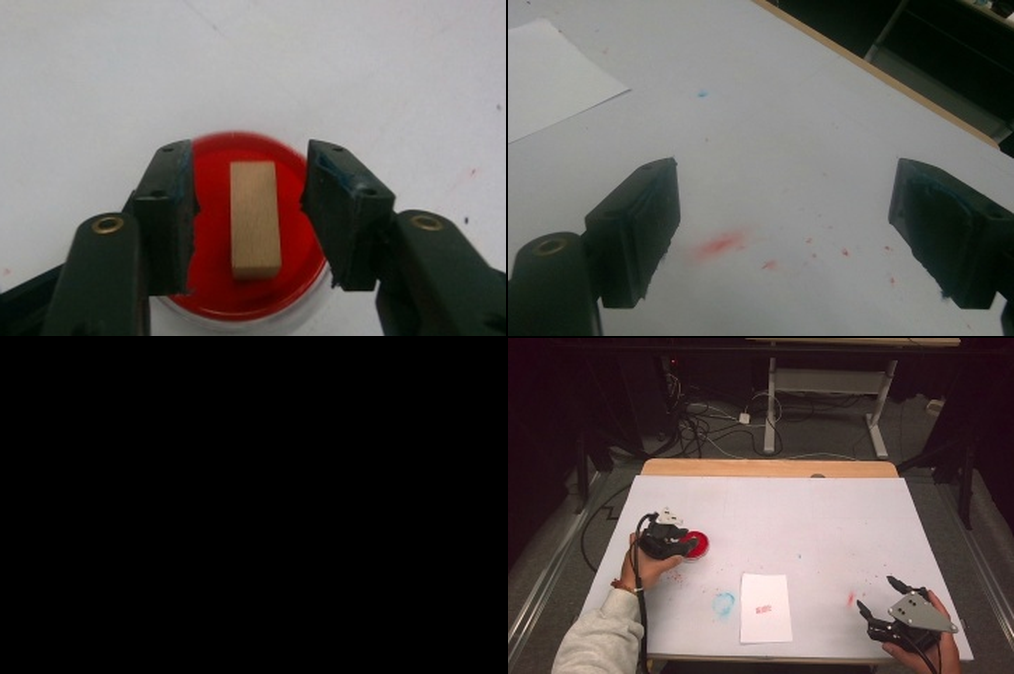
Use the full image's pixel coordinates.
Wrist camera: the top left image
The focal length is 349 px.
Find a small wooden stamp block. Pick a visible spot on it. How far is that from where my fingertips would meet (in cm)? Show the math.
Where the fingertips would meet: pixel (247, 176), depth ~ 10.8 cm
Small wooden stamp block: pixel (256, 218), depth ~ 11.0 cm
Forward = object depth - fingertip depth = 11.0 - 10.8 = 0.2 cm
Right of the fingertips ~ 0.3 cm
Down from the fingertips ~ 1.3 cm
Distance = sqrt(forward**2 + right**2 + down**2) = sqrt(0.2**2 + 0.3**2 + 1.3**2) = 1.3 cm
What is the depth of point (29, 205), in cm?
15.6
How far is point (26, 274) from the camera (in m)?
0.143
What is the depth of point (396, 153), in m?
0.160
